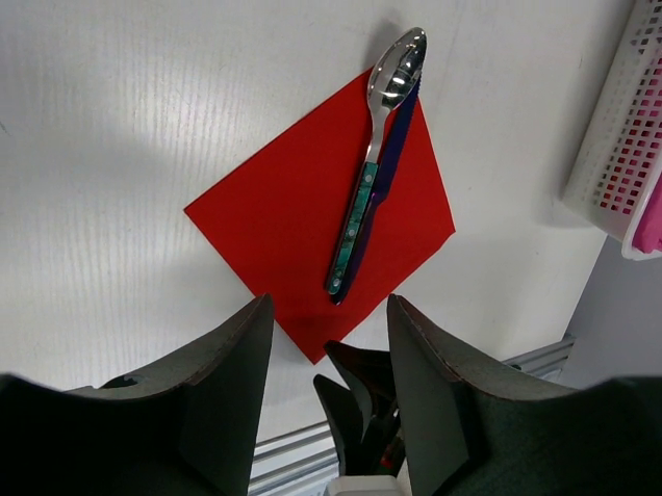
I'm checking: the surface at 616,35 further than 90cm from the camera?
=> no
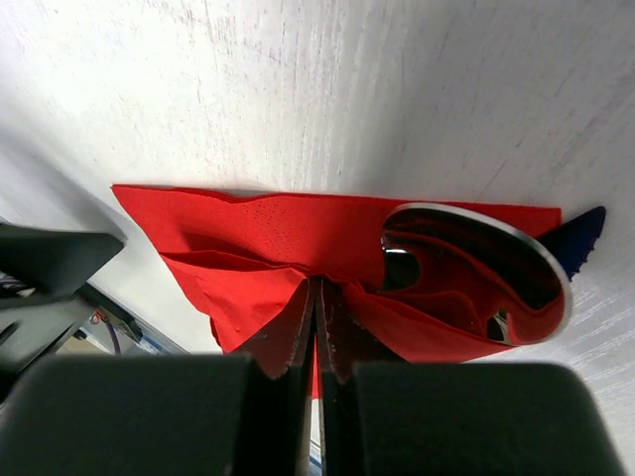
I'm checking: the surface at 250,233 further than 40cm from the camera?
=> no
